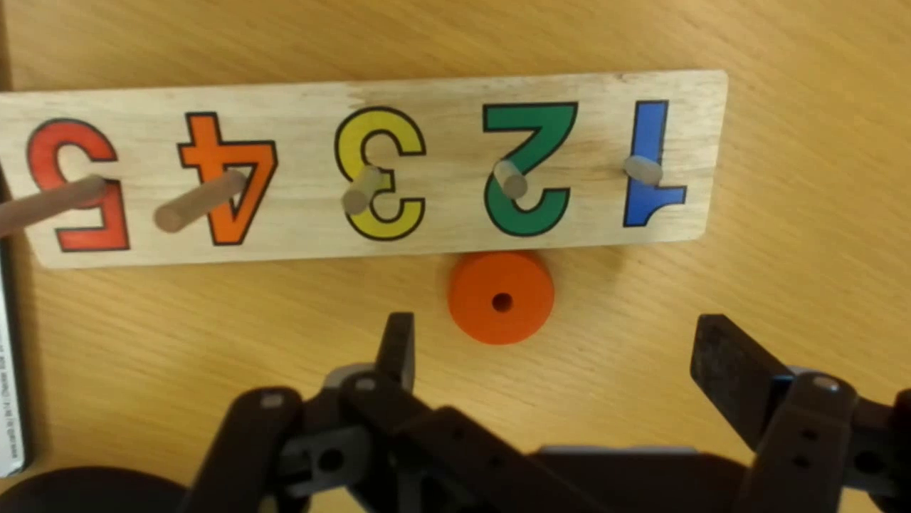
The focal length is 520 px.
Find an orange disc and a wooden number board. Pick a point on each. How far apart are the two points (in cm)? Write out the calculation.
Orange disc: at (501, 283), depth ≈ 17.6 cm
Wooden number board: at (299, 134), depth ≈ 15.3 cm
Offset across the image ≈ 7.6 cm
Depth offset = 17.6 - 15.3 = 2.3 cm
Straight-line distance = √(offset across the image² + depth offset²) = √(7.6² + 2.3²) = 7.9 cm
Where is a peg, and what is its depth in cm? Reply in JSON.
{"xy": [194, 204], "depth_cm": 12.7}
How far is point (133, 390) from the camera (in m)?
0.198
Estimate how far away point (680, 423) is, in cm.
21.5
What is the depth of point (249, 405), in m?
0.104
